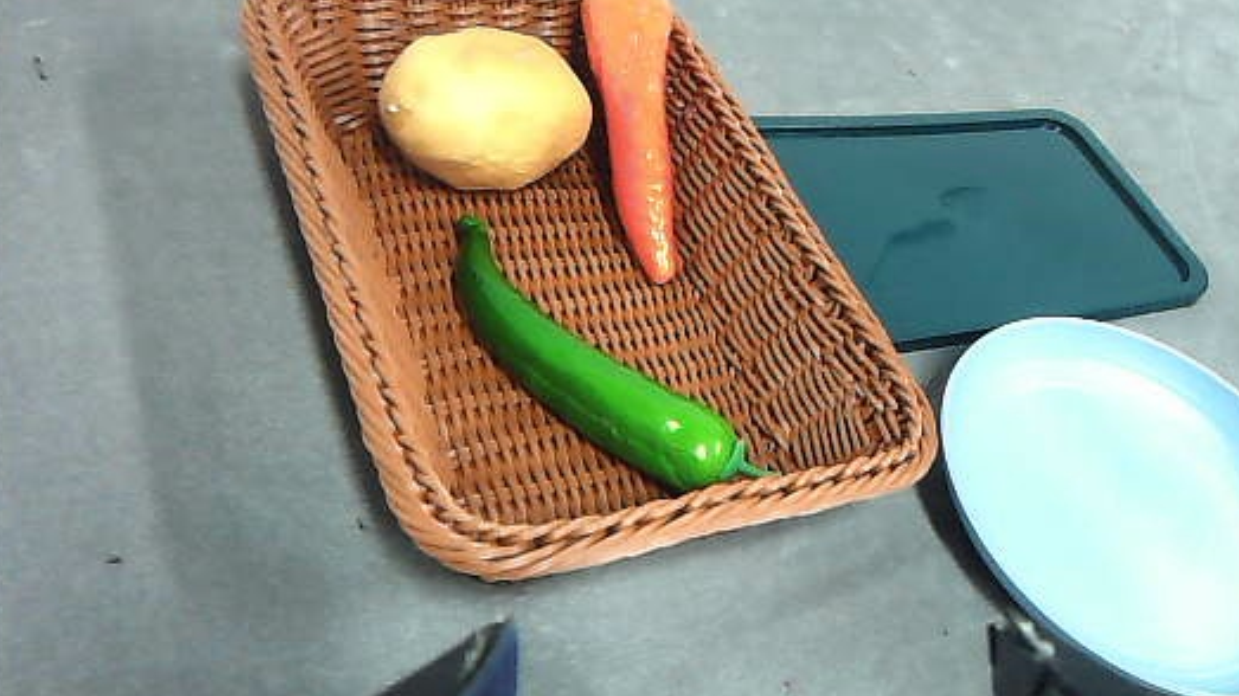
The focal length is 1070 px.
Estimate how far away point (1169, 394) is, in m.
0.533
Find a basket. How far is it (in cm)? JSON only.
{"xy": [766, 332], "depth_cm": 43.7}
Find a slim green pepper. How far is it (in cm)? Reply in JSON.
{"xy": [659, 432], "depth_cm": 37.1}
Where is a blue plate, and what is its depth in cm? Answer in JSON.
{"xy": [1133, 498], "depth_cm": 48.7}
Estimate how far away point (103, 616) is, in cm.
31.8
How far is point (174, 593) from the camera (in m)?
0.328
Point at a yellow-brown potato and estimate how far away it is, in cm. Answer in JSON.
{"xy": [486, 107], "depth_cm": 41.8}
